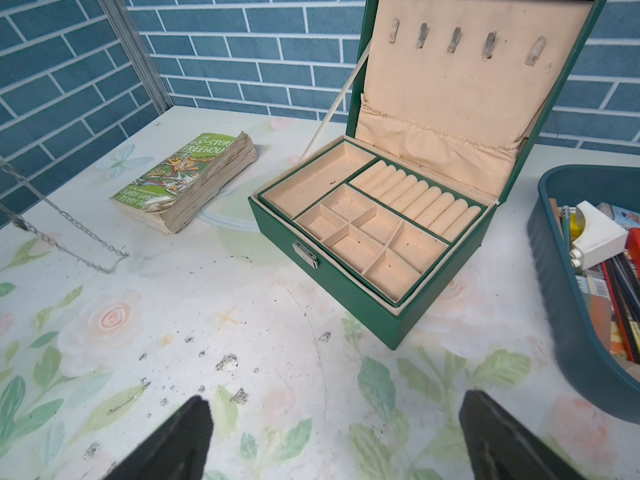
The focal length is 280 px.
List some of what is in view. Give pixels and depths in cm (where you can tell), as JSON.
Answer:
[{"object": "jewelry chain", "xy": [88, 234]}, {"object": "flowered table", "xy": [230, 290], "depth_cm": 34.2}]

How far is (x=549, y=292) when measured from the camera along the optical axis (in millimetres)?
266

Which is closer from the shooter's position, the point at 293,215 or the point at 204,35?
the point at 293,215

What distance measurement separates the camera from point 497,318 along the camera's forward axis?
0.278 meters

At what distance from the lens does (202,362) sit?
0.947 feet

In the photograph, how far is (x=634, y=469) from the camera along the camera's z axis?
0.193 meters

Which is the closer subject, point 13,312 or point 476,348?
point 476,348

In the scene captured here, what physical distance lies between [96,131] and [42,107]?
9.2cm

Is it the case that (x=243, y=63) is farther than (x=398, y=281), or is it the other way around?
(x=243, y=63)

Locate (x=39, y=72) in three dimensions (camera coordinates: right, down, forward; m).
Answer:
(-0.511, -0.284, 0.531)

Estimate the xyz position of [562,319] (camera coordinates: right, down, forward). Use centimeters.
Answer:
(21.5, 6.6, 23.7)

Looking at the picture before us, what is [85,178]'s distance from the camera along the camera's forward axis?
1.802ft

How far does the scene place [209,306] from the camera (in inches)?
13.04

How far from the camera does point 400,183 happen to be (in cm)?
34.2

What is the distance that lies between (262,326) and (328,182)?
19.4 centimetres

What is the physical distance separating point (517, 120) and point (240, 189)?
0.388 m

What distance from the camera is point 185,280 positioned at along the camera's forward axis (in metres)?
0.361

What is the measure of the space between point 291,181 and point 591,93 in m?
0.457
